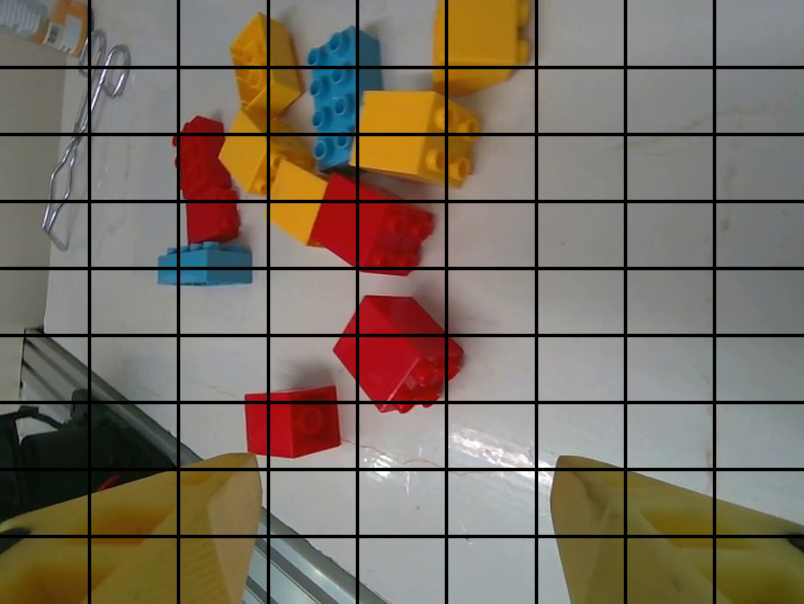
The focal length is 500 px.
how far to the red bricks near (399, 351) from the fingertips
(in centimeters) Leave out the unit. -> 10.1
